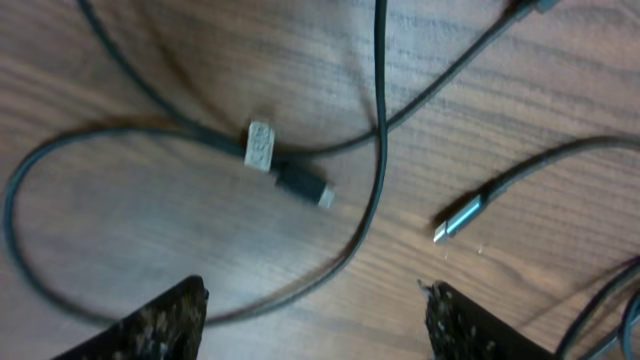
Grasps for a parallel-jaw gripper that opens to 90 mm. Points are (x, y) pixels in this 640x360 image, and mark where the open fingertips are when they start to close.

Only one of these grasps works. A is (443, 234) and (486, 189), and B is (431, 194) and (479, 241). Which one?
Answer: B

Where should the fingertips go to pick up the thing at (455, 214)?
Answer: [[447, 193], [480, 229]]

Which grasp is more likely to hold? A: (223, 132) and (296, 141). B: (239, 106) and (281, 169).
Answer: A

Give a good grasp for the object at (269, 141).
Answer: [[221, 135], [299, 149]]

